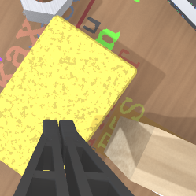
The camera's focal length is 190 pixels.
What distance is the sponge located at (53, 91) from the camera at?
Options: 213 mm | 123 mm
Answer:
123 mm
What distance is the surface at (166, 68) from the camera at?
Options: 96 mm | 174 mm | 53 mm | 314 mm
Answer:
174 mm
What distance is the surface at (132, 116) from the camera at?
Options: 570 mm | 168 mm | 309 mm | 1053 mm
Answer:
168 mm
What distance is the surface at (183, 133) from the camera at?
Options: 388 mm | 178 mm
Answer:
178 mm
